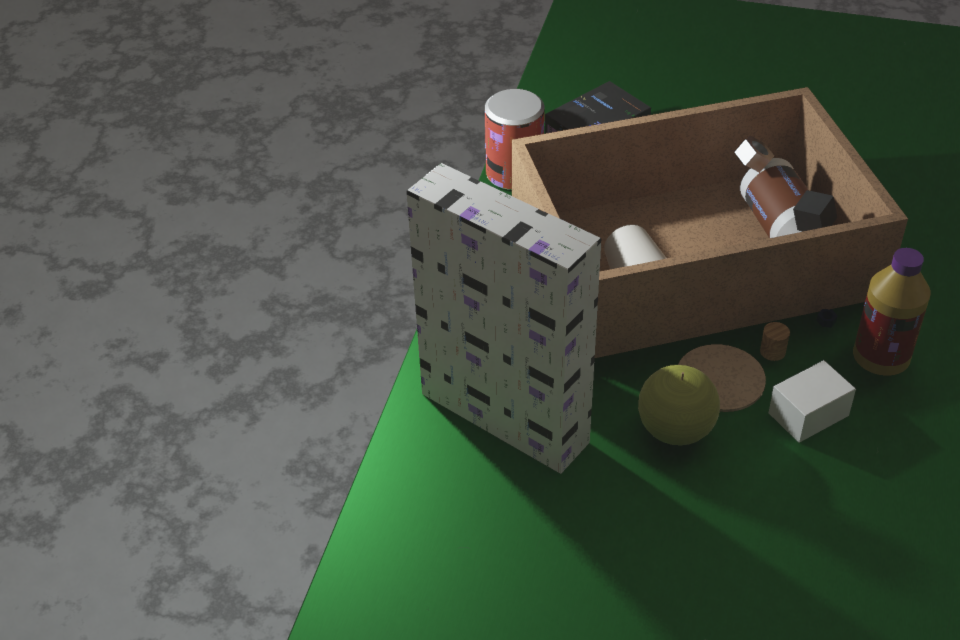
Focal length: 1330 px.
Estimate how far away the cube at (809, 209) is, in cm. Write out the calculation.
Real size: about 4.4 cm
Endpoints: (794, 213), (834, 205)
Size in pixels = sqrt((834 - 794)^2 + (213 - 205)^2) = 41 px
Depth = focal length * real size / size in pixels = 1330 * 4.4 / 41 = 142.7 cm
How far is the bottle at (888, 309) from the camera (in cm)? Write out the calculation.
Real size: about 6.1 cm
Endpoints: (865, 303), (923, 318)
Size in pixels = sqrt((923 - 865)^2 + (318 - 303)^2) = 60 px
Depth = focal length * real size / size in pixels = 1330 * 6.1 / 60 = 135.2 cm
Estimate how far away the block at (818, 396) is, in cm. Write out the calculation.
Real size: about 8.3 cm
Endpoints: (776, 420), (846, 381)
Size in pixels = sqrt((846 - 776)^2 + (420 - 381)^2) = 80 px
Depth = focal length * real size / size in pixels = 1330 * 8.3 / 80 = 138.0 cm
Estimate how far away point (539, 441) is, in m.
1.363
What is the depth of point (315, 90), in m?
3.452
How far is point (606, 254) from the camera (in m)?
1.549
